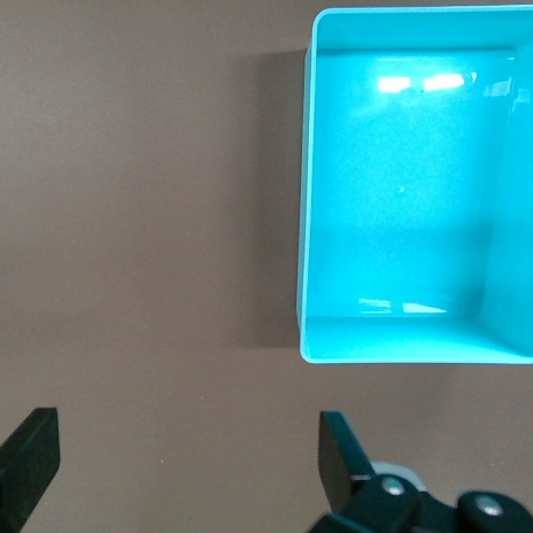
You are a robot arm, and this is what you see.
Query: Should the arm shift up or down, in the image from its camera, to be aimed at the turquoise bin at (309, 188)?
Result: Nudge it up.
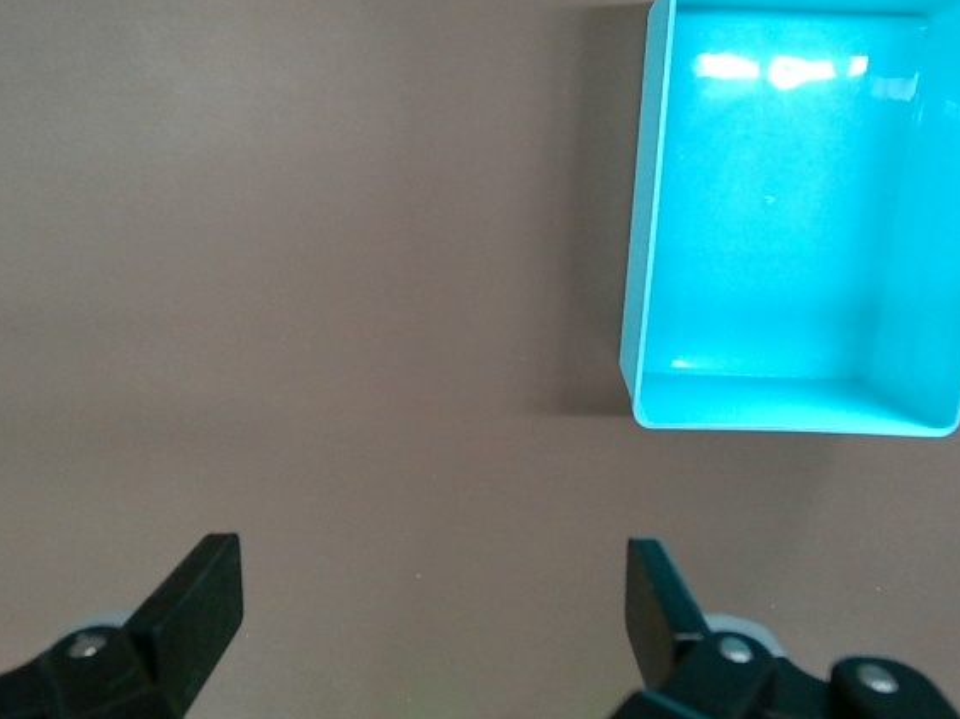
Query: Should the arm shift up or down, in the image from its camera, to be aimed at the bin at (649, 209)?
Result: Nudge it up.
